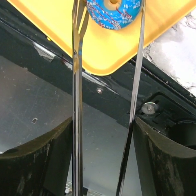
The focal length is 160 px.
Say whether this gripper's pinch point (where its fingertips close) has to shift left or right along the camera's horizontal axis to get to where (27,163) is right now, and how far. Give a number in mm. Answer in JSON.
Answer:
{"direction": "left", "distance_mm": 33}

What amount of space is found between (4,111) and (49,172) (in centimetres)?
36.9

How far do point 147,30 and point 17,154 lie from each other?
0.678ft

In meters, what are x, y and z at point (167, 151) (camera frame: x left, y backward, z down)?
(-0.030, -0.067, 0.023)

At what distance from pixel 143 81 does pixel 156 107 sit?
0.199 ft

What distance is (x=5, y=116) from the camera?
0.411m

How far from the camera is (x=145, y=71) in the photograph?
253 mm

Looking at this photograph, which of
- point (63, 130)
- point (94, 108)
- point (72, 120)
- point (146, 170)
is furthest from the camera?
point (94, 108)

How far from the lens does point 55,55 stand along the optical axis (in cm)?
26.8

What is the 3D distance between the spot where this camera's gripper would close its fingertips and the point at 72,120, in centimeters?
3.0

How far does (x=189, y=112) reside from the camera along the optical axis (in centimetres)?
28.4

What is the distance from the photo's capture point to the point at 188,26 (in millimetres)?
198

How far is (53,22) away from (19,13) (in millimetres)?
51

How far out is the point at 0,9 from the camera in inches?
9.40

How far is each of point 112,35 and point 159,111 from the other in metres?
0.164

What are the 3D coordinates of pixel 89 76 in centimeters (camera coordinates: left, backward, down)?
(1.3, -27.9, -3.8)

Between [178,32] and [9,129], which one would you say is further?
[9,129]

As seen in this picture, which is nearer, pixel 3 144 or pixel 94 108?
pixel 94 108

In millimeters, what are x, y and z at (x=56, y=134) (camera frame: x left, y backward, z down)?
(25, -101, 23)

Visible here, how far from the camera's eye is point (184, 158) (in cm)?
4.2

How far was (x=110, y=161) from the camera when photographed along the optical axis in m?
0.451

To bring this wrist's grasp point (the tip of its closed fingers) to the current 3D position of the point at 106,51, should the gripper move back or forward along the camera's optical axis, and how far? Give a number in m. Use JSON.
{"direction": "forward", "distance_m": 0.095}

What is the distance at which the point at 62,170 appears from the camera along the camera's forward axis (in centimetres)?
10.5

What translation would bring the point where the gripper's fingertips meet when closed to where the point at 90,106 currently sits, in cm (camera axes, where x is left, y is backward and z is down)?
(2.0, -17.7, -0.4)

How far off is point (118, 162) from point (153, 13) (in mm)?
385

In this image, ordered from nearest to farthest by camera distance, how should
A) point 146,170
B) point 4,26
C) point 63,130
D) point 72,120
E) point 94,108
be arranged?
point 146,170
point 63,130
point 72,120
point 4,26
point 94,108

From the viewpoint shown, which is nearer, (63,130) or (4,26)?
(63,130)
